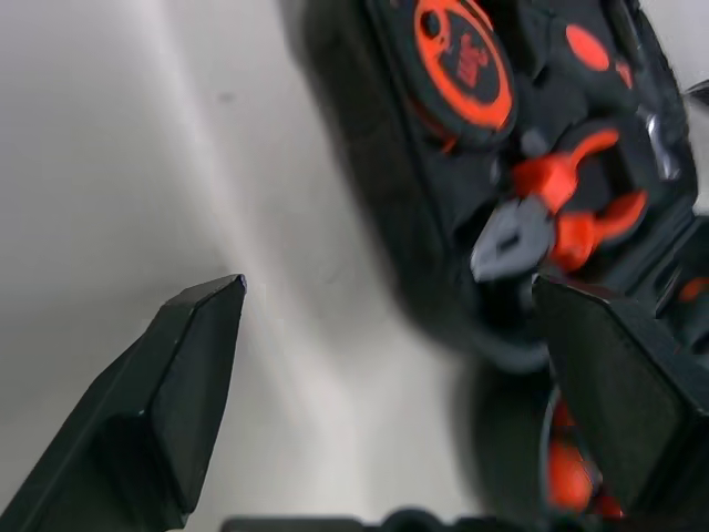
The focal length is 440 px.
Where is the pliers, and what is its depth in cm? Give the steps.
Location: (527, 229)
Endpoints: (529, 161), (575, 270)
Apparent size = √((575 − 529)² + (270 − 161)²) = 118 px
True size ≈ 4.2 cm
Distance = focal length × true size ÷ apparent size = 440 × 4.2 ÷ 118 = 15.7 cm
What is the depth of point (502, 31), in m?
0.17
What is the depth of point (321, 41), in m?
0.13
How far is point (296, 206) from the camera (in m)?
0.12
